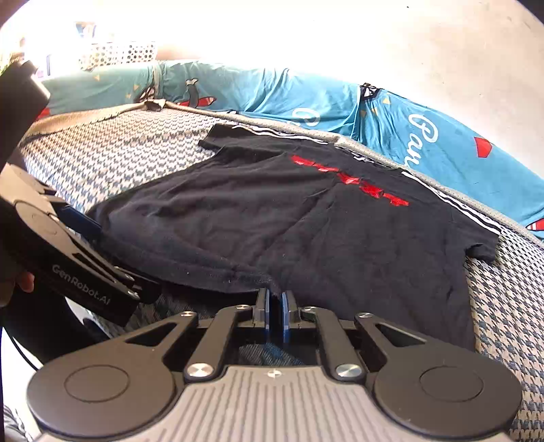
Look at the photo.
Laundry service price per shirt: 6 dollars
- Please tell me the depth of the point at <196, 139> as seen from the camera.
- 48.7 centimeters
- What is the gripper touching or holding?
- The edge of a dark shirt
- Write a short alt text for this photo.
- A black gripper reaches the edge of a dark shirt with red lettering, spread out on a patterned surface.
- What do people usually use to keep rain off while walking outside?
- An umbrella
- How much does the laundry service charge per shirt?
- It charges 6 dollars per shirt.
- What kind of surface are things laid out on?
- They are on a soft-looking surface covered in a small black and white pattern.
